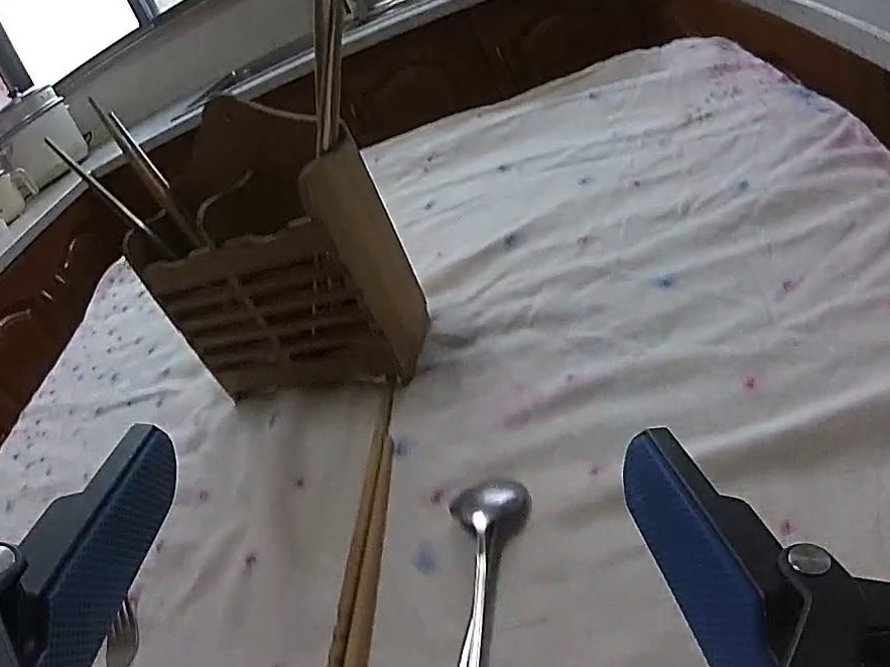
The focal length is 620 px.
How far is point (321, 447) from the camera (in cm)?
34.2
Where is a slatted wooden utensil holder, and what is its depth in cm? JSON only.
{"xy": [300, 289], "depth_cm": 34.4}
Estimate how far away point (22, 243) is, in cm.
125.5
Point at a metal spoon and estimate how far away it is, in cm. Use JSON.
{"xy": [491, 512], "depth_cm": 25.4}
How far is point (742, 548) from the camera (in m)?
0.069
